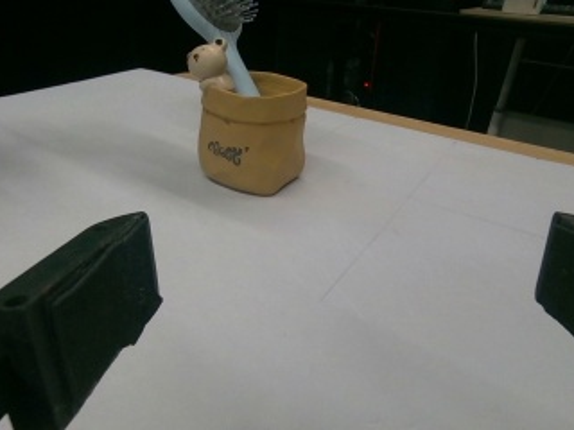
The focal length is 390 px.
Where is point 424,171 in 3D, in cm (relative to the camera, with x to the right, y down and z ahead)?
(12.3, -3.9, 34.1)

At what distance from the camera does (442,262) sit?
9.15 inches

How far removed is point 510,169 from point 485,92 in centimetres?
138.5

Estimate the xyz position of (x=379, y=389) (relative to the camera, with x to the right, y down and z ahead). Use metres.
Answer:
(0.039, 0.074, 0.163)

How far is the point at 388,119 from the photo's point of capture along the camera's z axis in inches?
19.32

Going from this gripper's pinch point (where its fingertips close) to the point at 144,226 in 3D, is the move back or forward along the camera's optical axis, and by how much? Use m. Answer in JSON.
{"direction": "back", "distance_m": 0.030}

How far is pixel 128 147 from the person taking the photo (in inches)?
14.97

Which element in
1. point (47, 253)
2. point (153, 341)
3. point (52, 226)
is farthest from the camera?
point (52, 226)

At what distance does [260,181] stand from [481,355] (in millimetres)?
185

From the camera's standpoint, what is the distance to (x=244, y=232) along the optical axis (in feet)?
0.859

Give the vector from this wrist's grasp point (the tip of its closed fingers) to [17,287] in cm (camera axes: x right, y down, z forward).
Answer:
(-5.5, 0.4, -5.4)

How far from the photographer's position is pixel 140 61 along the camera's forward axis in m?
1.361

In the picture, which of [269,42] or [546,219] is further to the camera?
[269,42]

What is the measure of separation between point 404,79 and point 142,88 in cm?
146.6

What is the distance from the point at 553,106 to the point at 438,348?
64.36 inches

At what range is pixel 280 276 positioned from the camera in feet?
0.734

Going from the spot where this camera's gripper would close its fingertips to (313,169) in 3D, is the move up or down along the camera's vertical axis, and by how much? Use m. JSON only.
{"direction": "up", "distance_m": 0.047}

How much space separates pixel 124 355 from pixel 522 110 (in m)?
1.719

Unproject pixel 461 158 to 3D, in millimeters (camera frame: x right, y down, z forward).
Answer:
(170, -55, 367)

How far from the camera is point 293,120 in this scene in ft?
0.923

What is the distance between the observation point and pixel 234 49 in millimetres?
288

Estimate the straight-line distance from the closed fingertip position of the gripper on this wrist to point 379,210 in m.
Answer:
0.180

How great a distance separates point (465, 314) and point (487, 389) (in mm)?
44

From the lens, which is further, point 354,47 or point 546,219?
point 354,47

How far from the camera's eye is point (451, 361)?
0.173 metres

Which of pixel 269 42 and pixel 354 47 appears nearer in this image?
pixel 269 42

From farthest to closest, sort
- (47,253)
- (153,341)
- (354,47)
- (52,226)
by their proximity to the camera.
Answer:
(354,47) → (52,226) → (47,253) → (153,341)
